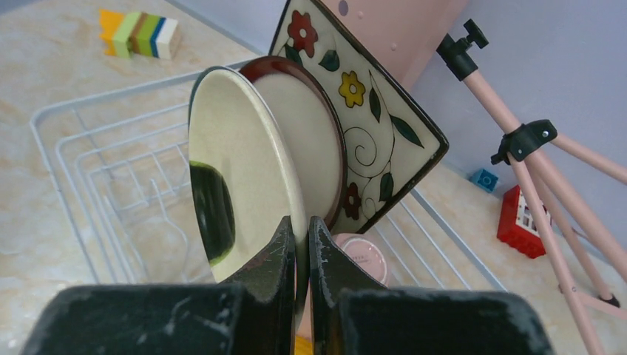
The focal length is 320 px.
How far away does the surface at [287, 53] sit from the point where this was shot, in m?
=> It's roughly 0.336 m from the lens.
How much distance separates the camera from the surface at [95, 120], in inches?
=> Roughly 16.9 in from the viewpoint.
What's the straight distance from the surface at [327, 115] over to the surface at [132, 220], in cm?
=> Best guess: 26.4 cm.
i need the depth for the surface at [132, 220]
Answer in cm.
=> Roughly 37.5 cm.
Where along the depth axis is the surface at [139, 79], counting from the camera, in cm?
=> It's 48.3 cm away.
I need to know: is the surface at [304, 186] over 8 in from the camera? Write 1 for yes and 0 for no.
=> 1
